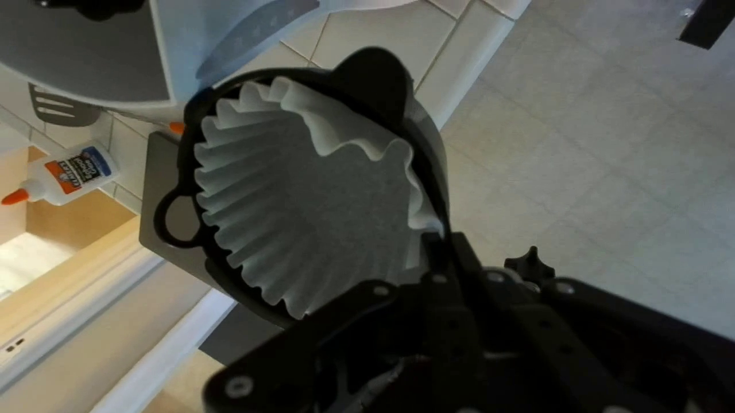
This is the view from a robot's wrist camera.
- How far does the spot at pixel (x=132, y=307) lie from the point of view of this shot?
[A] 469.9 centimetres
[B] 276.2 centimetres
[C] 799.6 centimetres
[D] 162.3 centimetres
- [D]
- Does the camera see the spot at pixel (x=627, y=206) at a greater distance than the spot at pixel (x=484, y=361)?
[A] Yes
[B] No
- [A]
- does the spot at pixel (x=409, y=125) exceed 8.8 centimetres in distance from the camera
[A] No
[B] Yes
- [B]
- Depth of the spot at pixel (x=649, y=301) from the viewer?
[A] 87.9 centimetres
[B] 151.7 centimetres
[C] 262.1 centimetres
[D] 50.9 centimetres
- [B]
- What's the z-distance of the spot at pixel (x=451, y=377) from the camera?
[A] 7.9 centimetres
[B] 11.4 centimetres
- [A]
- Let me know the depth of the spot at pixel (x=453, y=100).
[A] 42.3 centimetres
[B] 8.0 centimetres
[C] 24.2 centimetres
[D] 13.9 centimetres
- [A]
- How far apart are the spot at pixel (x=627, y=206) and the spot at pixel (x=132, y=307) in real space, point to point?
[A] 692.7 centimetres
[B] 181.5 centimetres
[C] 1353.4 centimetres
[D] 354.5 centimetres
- [B]
